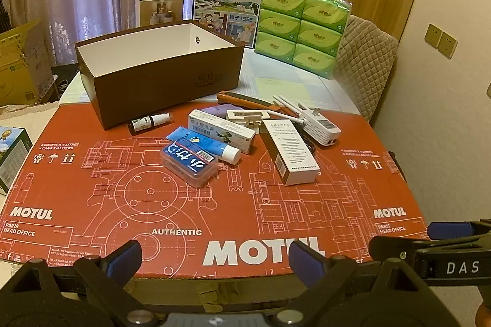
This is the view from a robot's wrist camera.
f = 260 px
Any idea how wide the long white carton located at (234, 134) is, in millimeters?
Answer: 40 millimeters
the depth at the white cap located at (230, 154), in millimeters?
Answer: 420 millimeters
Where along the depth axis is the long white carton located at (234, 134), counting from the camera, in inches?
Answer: 17.4 inches
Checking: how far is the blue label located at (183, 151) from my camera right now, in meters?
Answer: 0.405 meters
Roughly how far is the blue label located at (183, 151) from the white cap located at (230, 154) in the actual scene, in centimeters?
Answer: 7.9 centimeters
